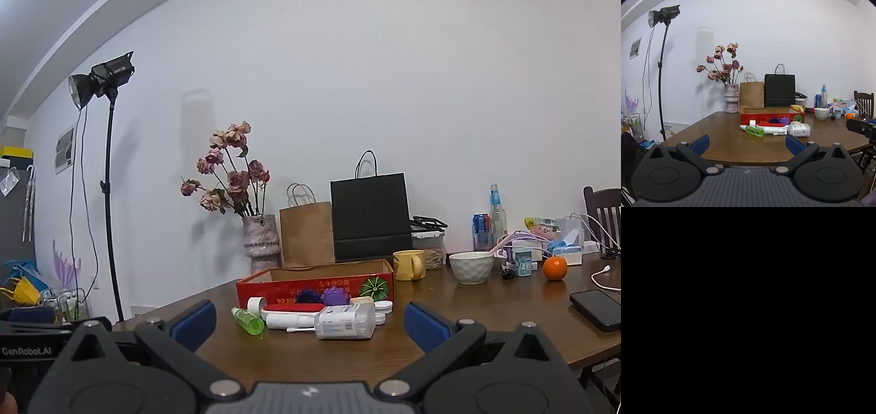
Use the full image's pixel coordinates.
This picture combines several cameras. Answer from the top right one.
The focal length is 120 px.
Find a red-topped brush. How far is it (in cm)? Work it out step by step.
Pixel: (771, 125)
Edges: (757, 124), (784, 125)
Span in pixels = √((784 − 757)² + (125 − 124)²) = 27 px
Physical span ≈ 12.1 cm
Depth = focal length × physical span / span in pixels = 120 × 12.1 / 27 = 53.8 cm
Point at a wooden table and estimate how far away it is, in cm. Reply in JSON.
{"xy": [719, 127], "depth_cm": 57.4}
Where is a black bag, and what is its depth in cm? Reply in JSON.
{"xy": [779, 91], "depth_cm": 93.9}
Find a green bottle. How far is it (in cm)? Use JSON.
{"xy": [754, 130], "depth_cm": 46.9}
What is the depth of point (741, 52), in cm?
102.9
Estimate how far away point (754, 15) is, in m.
0.97
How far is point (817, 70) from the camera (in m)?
0.99
